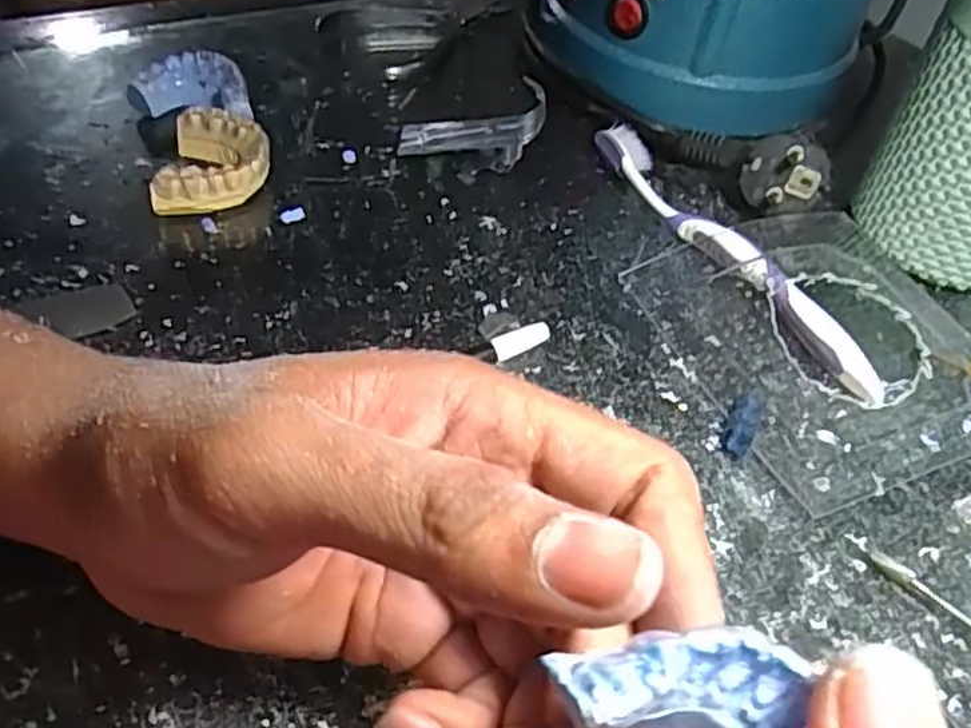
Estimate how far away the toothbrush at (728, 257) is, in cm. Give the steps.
Opposite edges: (599, 130), (884, 400)
Real size parallel to the image plane ≈ 17.0 cm
Apparent size = √((884 − 599)² + (400 − 130)²) = 393 px
Focal length ≈ 770 px
Depth = focal length × real size ÷ apparent size = 770 × 17.0 ÷ 393 = 33.3 cm
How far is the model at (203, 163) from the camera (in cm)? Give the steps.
Opposite edges: (151, 178), (268, 178)
Real size parallel to the image plane ≈ 5.1 cm
Apparent size = 268 − 151 = 117 px
Depth = focal length × real size ÷ apparent size = 770 × 5.1 ÷ 117 = 33.6 cm
